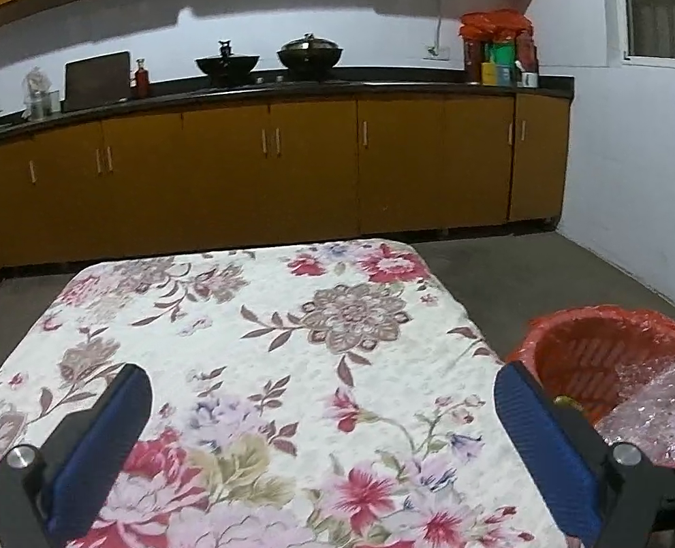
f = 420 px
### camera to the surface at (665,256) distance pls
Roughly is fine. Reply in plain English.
Along the camera's viewing axis, the surface at (665,256) is 1.4 meters out.

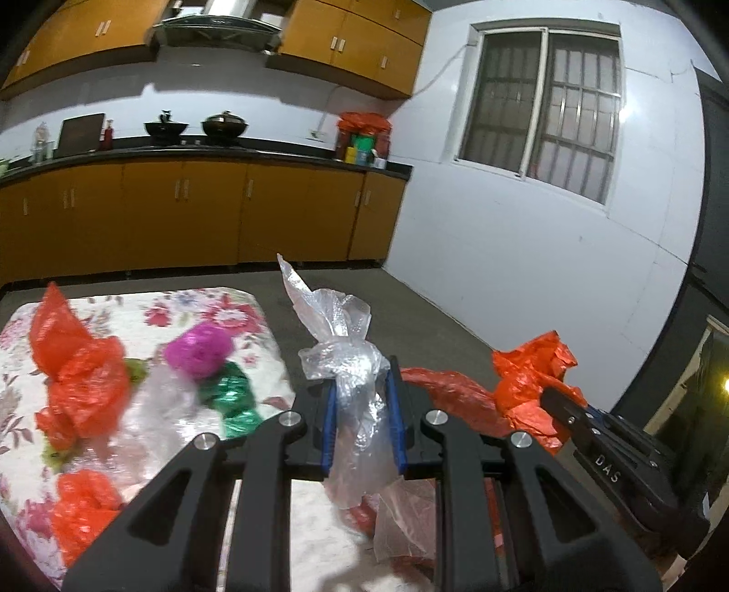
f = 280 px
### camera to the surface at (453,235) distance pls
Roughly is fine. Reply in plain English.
Along the camera's viewing axis, the surface at (453,235) is 1.7 meters out.

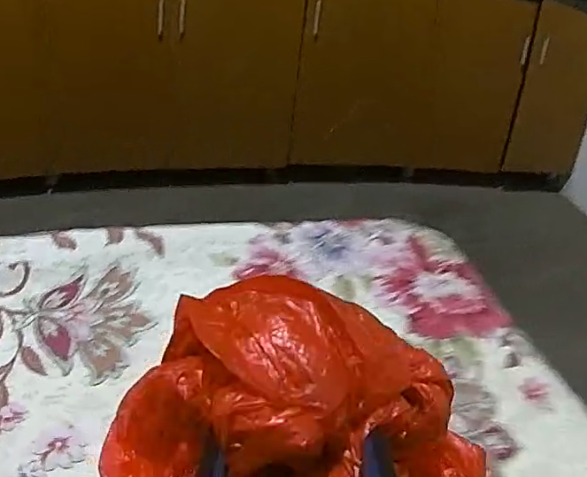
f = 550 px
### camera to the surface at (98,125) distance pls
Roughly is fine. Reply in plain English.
Along the camera's viewing axis, the surface at (98,125) is 1.5 meters out.

